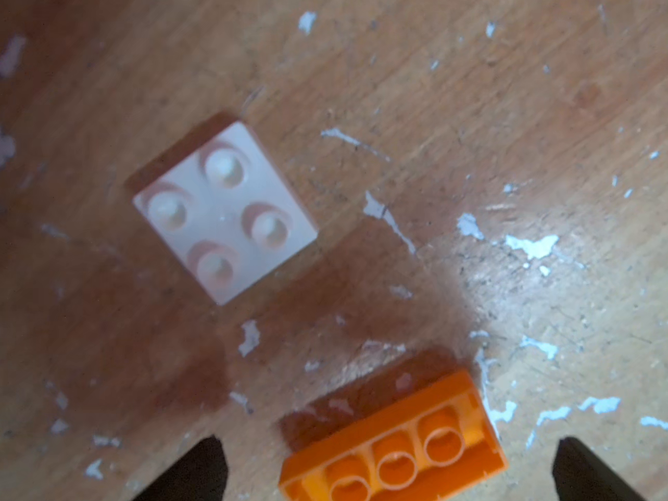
Quick one: how much further out is pixel (498, 362) than pixel (591, 487)?
Answer:
4.0 centimetres.
how far away is the table at (641, 171) from the camera in this shot
Answer:
9.2 centimetres.
Taking depth into account, what's the distance between the orange brick at (391, 465) and the table at (641, 171)?
Answer:
11.4 centimetres.
Tell me the distance from the camera to the orange brick at (391, 465).
Answer:
10.7 centimetres.
What is the Euclidean distance between pixel (236, 346) and pixel (314, 174)?
Answer:
5.3 centimetres.
what is distance of pixel (25, 97) to the camera
Answer:
9.6 centimetres.
How far away does pixel (597, 153) sit from the point where this was shot?
Answer:
9.2 centimetres.
